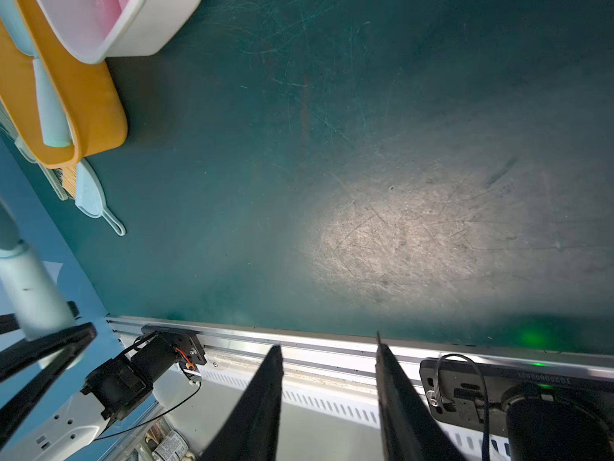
how much do we translate the arm in the plane normal to the approach direction to target the white plastic tub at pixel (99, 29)
21.0 centimeters to the left and 12.8 centimeters up
Quick one: depth of the white plastic tub?
23.9 centimeters
